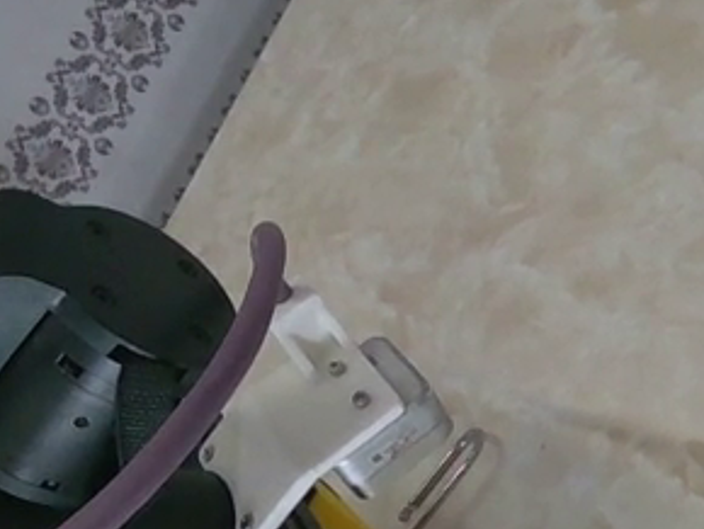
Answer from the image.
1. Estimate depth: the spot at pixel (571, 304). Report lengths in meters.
Around 0.418 m.
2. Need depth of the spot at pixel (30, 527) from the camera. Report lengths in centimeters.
Around 26.3 cm.
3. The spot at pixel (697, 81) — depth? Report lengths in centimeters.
Around 42.6 cm.
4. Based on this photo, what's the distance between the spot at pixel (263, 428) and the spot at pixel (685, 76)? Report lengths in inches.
Around 10.2 in.
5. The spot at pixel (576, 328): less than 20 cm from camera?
No.
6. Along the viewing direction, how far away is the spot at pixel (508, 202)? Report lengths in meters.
Around 0.480 m.
